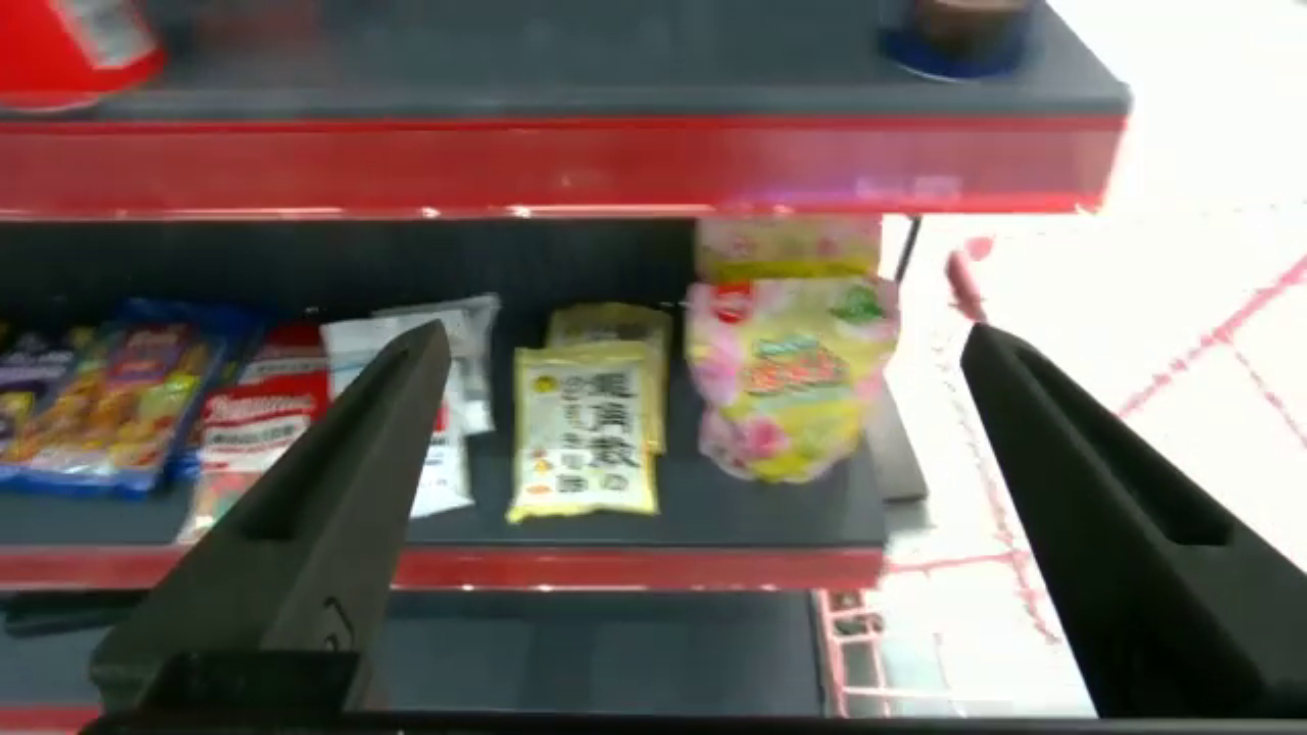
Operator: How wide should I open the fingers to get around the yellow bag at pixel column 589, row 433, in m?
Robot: ~0.121m.
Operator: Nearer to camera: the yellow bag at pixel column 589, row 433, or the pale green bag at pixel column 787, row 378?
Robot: The pale green bag.
